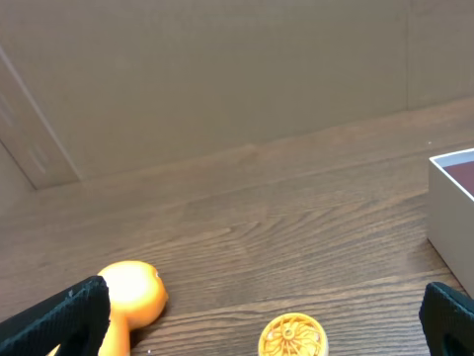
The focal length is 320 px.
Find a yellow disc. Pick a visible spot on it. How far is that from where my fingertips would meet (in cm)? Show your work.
Where the fingertips would meet: pixel (265, 292), depth ≈ 9.5 cm
Yellow disc: pixel (293, 334), depth ≈ 23.7 cm
Ahead = object depth - fingertip depth = 23.7 - 9.5 = 14.2 cm
Right of the fingertips ≈ 2.0 cm
Down from the fingertips ≈ 8.2 cm
Straight-line distance = √(ahead² + right² + down²) = √(14.2² + 2.0² + 8.2²) = 16.5 cm
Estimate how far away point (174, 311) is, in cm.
31.2
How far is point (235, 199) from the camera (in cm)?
46.0
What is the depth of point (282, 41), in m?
0.525
